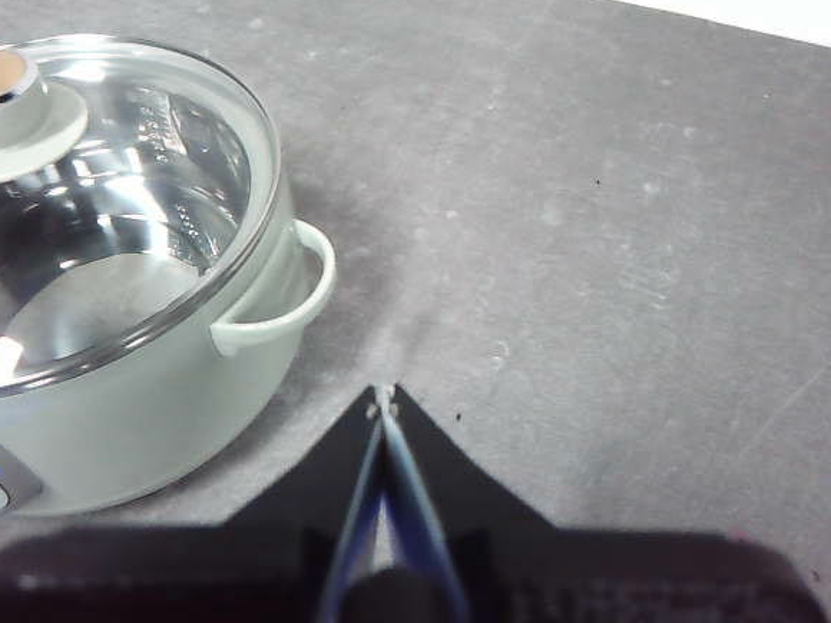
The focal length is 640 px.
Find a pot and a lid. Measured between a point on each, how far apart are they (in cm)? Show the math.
Pot: at (119, 290), depth ≈ 42.4 cm
Lid: at (96, 178), depth ≈ 41.4 cm
Difference across the image ≈ 7.2 cm
Depth difference = 42.4 − 41.4 = 1.0 cm
Straight-line distance = √(difference across the image² + depth difference²) = √(7.2² + 1.0²) = 7.3 cm
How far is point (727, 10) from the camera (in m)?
0.645
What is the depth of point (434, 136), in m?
0.541
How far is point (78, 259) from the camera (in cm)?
43.2
